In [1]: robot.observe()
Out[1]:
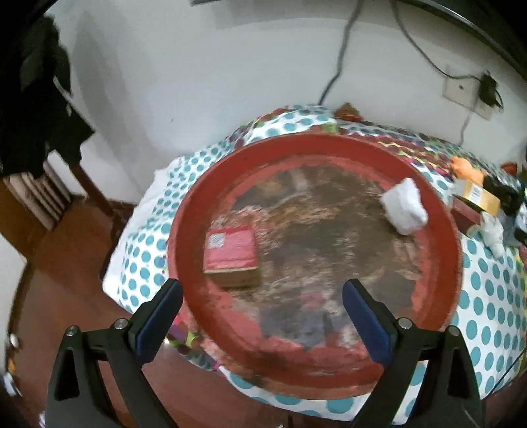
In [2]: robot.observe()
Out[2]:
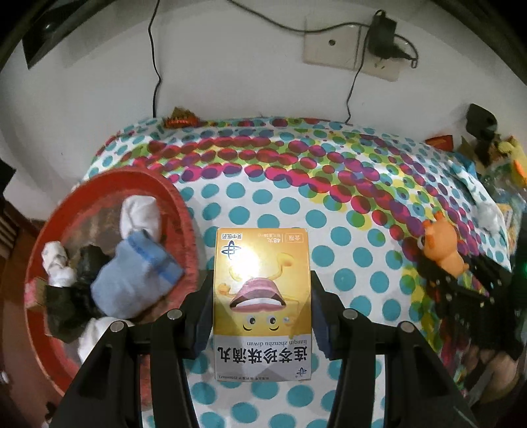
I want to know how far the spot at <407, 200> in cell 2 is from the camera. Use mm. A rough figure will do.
It's about 239 mm away.
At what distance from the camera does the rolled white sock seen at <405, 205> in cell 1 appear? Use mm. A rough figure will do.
Depth: 173 mm.
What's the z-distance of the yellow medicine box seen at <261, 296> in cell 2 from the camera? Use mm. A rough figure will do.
Depth: 97 mm.
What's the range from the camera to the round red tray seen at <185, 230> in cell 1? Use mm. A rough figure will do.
Roughly 210 mm from the viewpoint.
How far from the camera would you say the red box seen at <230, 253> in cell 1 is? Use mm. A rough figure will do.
Maybe 166 mm.
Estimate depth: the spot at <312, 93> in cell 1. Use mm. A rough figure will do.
380 mm.
